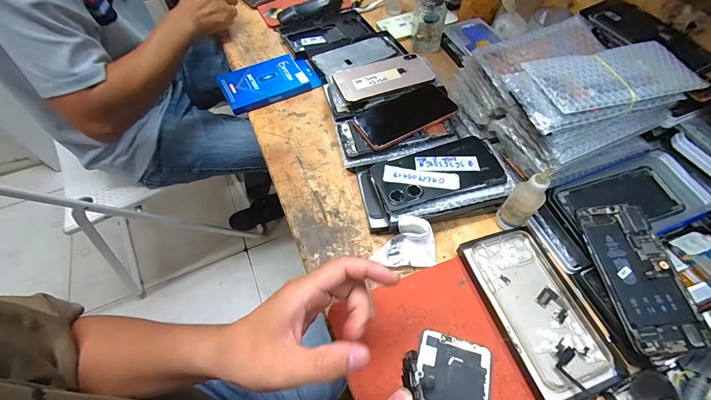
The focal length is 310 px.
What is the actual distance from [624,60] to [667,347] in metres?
0.30

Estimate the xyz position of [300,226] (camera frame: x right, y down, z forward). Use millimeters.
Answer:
(-72, 35, 412)

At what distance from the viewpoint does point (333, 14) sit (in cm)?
65.2

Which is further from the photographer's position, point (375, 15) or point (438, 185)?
point (375, 15)

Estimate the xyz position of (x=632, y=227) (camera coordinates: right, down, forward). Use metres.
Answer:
(0.308, 0.031, 0.351)

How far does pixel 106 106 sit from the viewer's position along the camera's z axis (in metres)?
0.48

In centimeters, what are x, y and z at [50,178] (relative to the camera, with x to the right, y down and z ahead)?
(-115.0, -8.1, 118.7)

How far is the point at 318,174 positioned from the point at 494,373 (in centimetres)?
32.1

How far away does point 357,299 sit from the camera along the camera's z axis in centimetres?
26.4

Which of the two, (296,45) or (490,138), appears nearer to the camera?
(490,138)

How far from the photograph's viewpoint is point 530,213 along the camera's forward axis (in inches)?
14.58

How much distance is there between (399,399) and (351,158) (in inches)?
11.78

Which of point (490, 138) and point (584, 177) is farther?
point (490, 138)

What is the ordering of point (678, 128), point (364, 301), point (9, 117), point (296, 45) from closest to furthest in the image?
point (364, 301) < point (678, 128) < point (296, 45) < point (9, 117)

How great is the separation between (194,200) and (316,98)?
32.72 inches

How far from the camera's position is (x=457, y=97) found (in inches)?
18.54

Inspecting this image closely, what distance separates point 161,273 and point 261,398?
2.701 ft

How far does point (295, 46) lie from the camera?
2.051 feet

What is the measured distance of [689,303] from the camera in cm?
31.2

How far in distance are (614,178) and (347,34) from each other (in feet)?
1.69

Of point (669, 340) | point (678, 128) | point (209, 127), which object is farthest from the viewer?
point (209, 127)

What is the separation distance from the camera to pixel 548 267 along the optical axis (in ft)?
1.24

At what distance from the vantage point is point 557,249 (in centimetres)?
38.2
